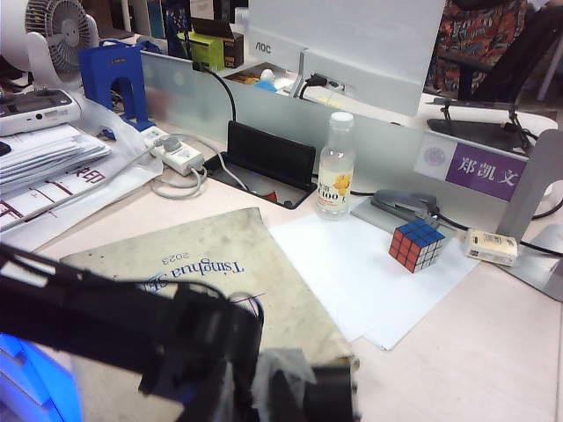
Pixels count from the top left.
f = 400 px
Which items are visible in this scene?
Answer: The scene includes a puzzle cube, a clear bottle, sheets of paper, a beige item with printed lettering, a white fan, a power strip, cables and a purple name label on a desk partition.
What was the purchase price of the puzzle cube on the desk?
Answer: The price of the cube cannot be determined from the photo.
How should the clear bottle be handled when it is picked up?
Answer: Grip the body firmly and keep it upright.
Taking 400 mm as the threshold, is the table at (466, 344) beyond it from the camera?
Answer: yes
